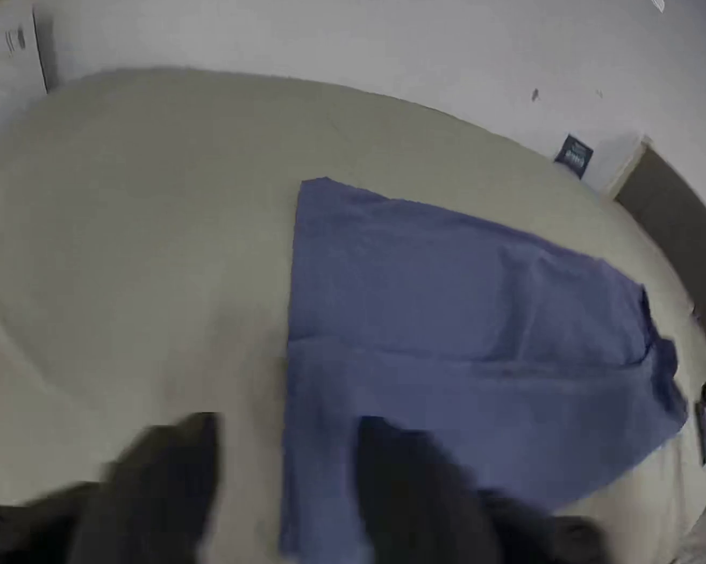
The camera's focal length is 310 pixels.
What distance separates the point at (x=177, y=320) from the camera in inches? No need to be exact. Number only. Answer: 8
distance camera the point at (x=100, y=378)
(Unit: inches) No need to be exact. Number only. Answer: 6
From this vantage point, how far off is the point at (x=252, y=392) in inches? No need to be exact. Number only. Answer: 8
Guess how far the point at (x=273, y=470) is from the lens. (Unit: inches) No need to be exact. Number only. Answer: 7
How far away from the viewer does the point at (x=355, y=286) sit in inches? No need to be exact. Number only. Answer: 11
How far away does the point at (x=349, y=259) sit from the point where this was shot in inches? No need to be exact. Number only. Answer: 11
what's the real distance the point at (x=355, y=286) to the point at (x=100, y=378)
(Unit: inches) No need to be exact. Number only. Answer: 9
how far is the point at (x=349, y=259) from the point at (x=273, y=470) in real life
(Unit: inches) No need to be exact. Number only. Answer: 8
